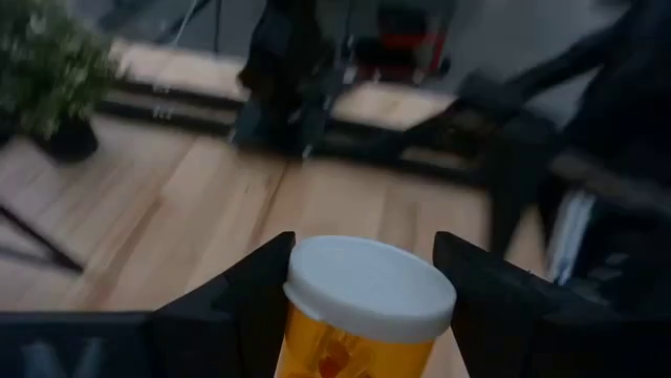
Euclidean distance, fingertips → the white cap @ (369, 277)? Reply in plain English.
Approximately 0.021 m.
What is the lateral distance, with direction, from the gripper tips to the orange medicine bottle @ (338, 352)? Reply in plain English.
I'd say 0.010 m to the left.
